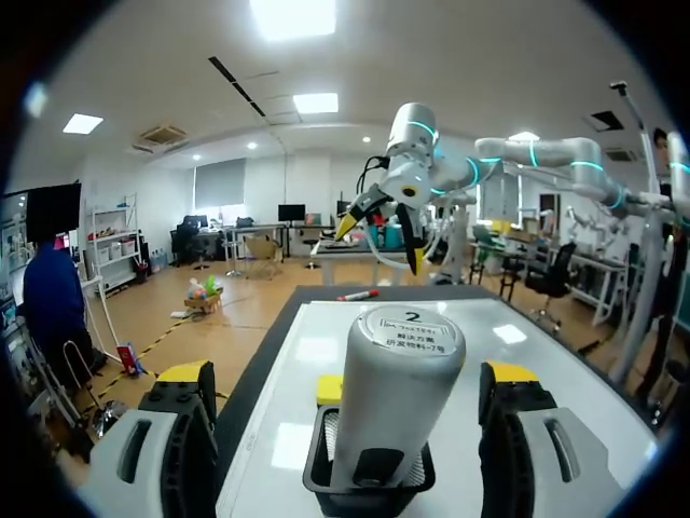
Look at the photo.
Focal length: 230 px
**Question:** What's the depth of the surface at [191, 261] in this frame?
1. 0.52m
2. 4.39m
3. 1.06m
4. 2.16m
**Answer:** 2

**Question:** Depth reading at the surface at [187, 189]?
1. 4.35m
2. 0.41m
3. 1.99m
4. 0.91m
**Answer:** 1

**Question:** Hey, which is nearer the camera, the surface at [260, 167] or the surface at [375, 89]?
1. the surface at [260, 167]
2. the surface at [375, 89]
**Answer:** 2

